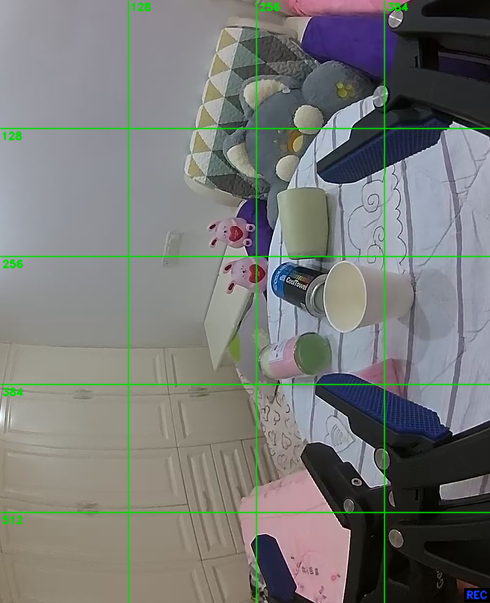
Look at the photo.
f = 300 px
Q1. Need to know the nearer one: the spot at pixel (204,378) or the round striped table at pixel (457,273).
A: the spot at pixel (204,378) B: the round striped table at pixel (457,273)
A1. B

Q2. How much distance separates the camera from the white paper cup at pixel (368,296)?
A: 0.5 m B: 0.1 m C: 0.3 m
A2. C

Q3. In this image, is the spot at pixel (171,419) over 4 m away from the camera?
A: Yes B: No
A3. B

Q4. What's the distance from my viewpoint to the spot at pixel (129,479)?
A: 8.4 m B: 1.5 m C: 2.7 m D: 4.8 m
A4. B

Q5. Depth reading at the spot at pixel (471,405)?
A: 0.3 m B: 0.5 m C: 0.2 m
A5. C

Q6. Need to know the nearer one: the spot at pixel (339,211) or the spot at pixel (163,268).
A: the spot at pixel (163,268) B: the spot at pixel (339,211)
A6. B

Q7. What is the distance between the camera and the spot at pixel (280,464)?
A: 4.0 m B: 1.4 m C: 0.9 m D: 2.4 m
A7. B

